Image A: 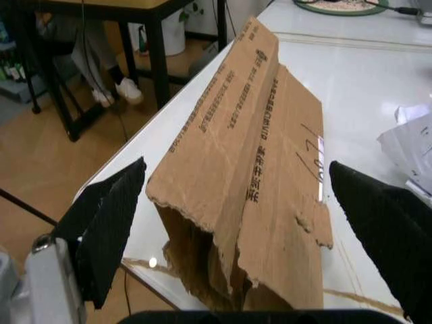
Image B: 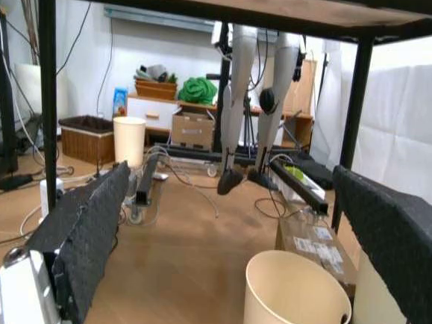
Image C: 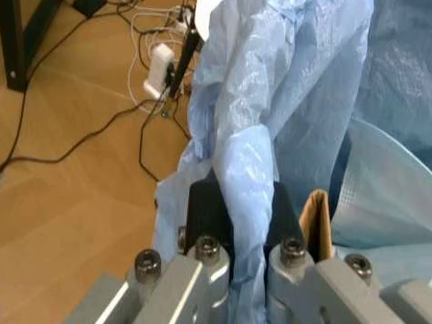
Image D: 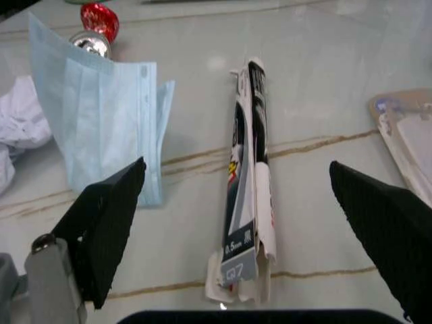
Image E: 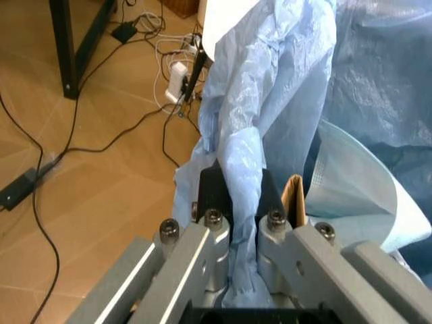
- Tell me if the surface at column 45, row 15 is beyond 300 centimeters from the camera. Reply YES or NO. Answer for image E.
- NO
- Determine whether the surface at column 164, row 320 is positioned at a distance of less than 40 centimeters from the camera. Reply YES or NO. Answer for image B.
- NO
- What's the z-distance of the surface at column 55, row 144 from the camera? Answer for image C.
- ~101.0 centimeters
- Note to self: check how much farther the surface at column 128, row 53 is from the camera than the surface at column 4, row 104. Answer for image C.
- ~37.1 centimeters
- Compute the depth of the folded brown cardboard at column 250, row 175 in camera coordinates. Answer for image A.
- ~12.9 centimeters
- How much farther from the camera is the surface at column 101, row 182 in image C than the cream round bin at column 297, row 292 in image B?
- 35.8 centimeters
